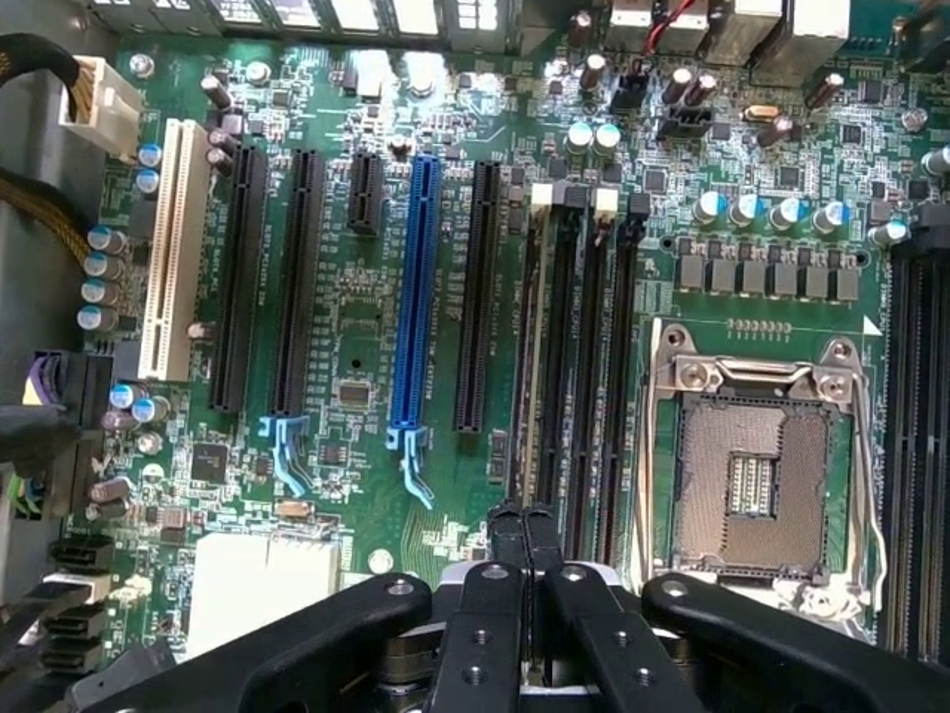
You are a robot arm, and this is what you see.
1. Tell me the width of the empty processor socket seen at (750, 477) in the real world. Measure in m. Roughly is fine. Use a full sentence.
The empty processor socket seen at (750, 477) has a width of 0.05 meters.
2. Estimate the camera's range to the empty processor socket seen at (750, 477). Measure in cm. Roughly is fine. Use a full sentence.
Along the camera's viewing axis, the empty processor socket seen at (750, 477) is 19 centimeters out.
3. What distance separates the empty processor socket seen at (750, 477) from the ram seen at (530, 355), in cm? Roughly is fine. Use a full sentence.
Measured in 3D, the distance from the empty processor socket seen at (750, 477) to the ram seen at (530, 355) is 8 centimeters.
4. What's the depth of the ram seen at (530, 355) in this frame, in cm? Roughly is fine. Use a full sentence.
From the lens, the ram seen at (530, 355) is about 20 centimeters away.
